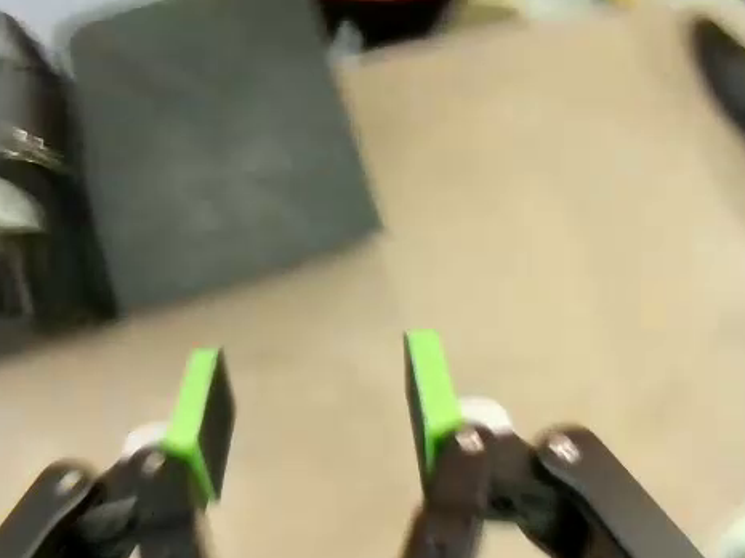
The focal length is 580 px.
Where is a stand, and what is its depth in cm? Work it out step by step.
Position in the image: (213, 137)
Edges: (85, 174), (342, 100)
Span in pixels = sqrt((342 - 85)^2 + (174 - 100)^2) = 267 px
True span: about 21.1 cm
Distance = focal length * true span / span in pixels = 580 * 21.1 / 267 = 45.8 cm
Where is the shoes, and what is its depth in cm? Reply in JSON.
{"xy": [13, 169], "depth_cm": 34.2}
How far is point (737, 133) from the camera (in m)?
0.55
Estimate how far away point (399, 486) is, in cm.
43.2
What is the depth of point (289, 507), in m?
0.43
